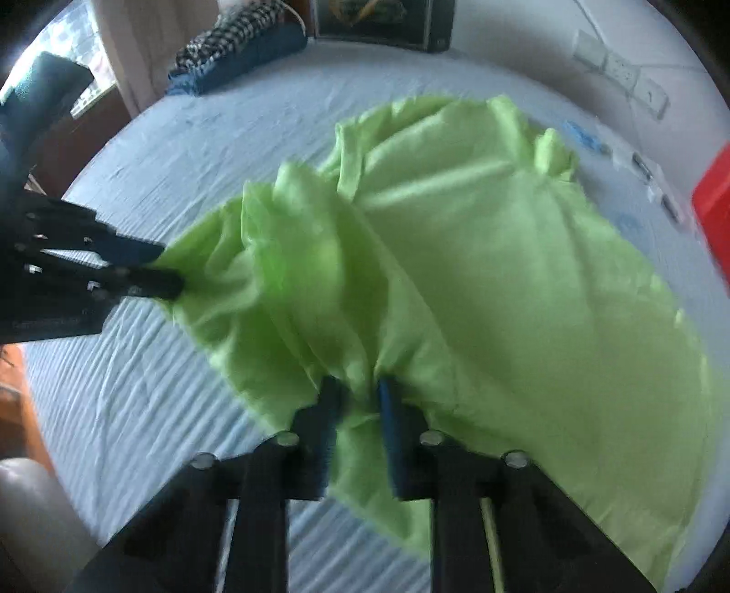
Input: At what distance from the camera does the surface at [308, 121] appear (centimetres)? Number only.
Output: 24.9
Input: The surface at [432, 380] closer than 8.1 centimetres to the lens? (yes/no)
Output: No
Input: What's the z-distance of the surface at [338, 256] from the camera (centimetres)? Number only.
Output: 13.2
